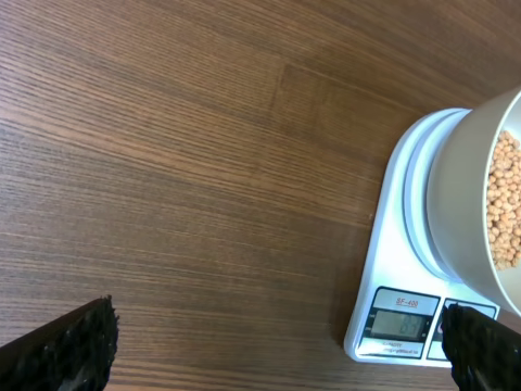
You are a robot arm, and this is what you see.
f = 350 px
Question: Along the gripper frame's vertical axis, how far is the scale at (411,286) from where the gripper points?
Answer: Down by 0.110 m.

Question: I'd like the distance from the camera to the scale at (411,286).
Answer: Approximately 0.272 m.

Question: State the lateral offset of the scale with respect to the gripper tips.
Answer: Right by 0.096 m.

